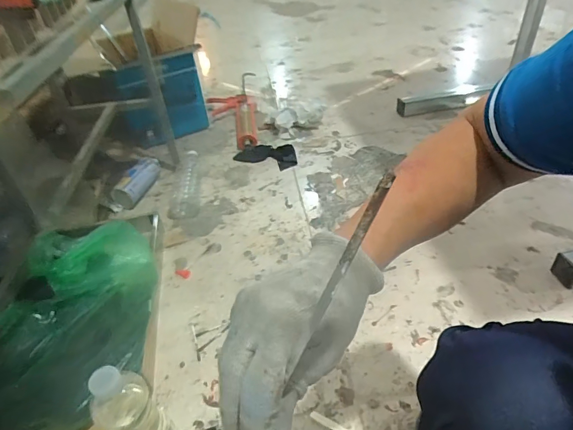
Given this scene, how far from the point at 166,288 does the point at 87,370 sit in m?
0.293

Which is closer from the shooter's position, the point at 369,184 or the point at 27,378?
the point at 27,378

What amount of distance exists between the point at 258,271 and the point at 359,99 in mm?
807

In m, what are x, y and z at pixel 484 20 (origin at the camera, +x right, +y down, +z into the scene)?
(0.908, -0.892, 1.772)

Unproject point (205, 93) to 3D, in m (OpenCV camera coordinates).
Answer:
(-0.321, -0.480, 1.531)

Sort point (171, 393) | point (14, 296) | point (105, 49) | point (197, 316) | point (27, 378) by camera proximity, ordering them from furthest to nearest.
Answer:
point (105, 49)
point (197, 316)
point (171, 393)
point (14, 296)
point (27, 378)

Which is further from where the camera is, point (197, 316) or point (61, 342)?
point (197, 316)

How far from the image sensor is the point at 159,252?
867 millimetres

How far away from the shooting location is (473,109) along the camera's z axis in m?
0.346

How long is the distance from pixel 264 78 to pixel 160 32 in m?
0.445

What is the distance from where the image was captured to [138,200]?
0.984 m

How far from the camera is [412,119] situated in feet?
3.994

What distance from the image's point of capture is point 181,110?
123.9 cm

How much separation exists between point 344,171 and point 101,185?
67.2 cm

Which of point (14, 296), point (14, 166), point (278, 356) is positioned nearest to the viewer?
point (278, 356)

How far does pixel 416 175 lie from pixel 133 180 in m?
0.833

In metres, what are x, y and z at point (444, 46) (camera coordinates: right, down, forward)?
(0.657, -0.703, 1.614)

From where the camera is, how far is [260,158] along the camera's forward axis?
114.7 cm

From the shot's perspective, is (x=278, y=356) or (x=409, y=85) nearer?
(x=278, y=356)

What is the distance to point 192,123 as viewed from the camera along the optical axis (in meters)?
1.299

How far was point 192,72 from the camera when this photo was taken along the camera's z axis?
117.4 centimetres

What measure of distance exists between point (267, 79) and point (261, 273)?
101.8 centimetres

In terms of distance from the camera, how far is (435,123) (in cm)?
119.1
